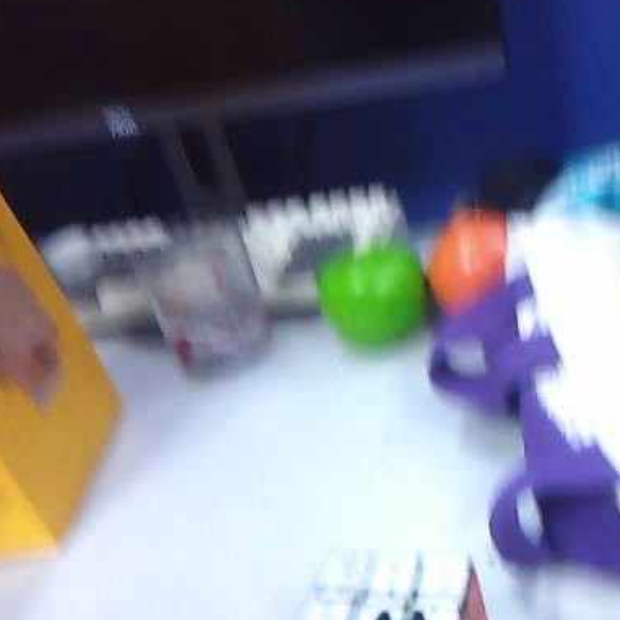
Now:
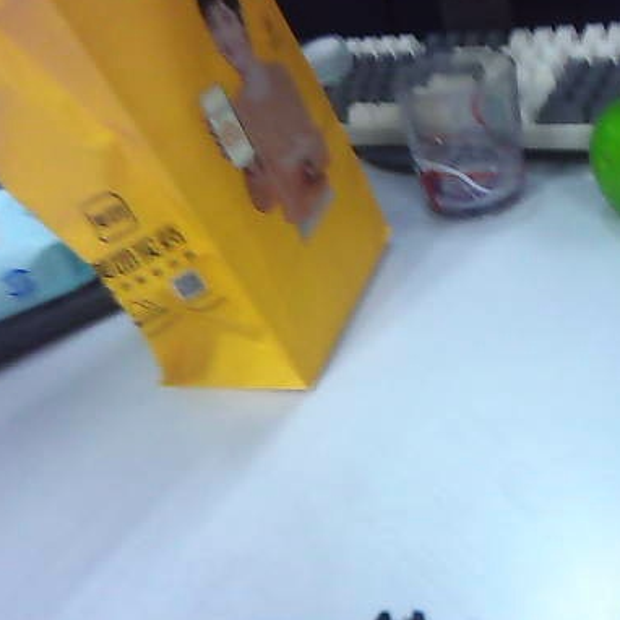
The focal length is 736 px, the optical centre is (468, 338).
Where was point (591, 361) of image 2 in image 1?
[333, 471]
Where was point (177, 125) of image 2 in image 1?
out of view
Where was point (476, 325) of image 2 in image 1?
[231, 462]
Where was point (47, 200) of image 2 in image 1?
out of view
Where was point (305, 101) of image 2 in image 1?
[41, 289]
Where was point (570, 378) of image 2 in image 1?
[316, 490]
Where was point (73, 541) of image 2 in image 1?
out of view
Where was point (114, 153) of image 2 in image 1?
out of view
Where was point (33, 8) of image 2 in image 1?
out of view
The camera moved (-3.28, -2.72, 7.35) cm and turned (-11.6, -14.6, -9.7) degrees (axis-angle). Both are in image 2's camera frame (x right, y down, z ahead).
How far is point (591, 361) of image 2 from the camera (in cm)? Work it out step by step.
Same point in image 1: (333, 471)
Lens distortion: small
Without the rotation = (333, 471) rotated by (11.6, 14.6, 9.7) degrees = (515, 311)
Shift in x = 515 - 591 = -76 px
Pixels from centre = 515 - 468 = 47 px
Depth = (focal length * move right - pixels from centre * move ahead) / shift = (736 * (-3.28) - 47 * 7.35) / (-76) = (-2414.08 - 345.45) / (-76) = -2759.53 / (-76) = 36.3 cm
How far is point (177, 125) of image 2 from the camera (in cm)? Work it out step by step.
Same point in image 1: out of view, so can't triangulate
Depth by eye: about 31.0 cm
